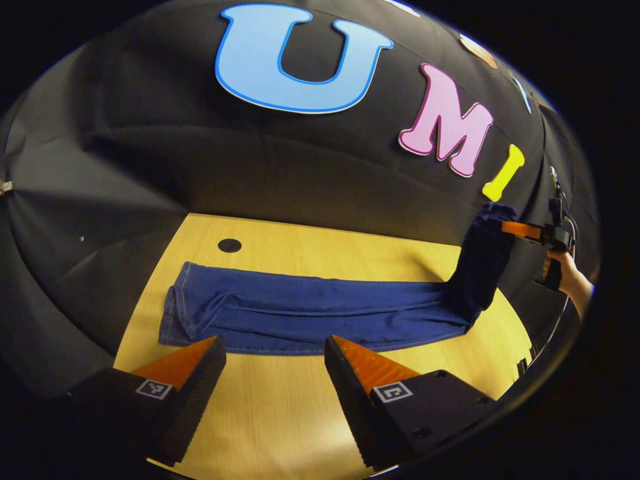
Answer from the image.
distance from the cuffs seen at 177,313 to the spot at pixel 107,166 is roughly 41 centimeters
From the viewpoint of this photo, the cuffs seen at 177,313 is 26 centimeters away.
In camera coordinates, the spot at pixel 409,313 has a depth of 42 centimeters.
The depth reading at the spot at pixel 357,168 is 46 centimeters.
